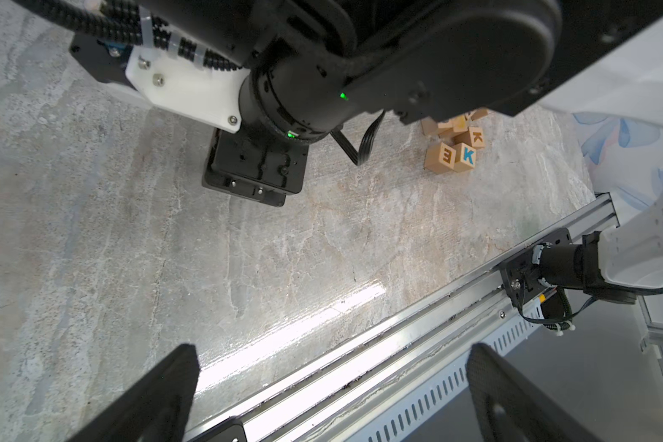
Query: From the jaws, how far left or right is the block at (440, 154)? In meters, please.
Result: right: 0.149
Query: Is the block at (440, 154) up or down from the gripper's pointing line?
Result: down
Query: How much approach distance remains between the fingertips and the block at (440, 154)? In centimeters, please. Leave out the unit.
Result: 31.7
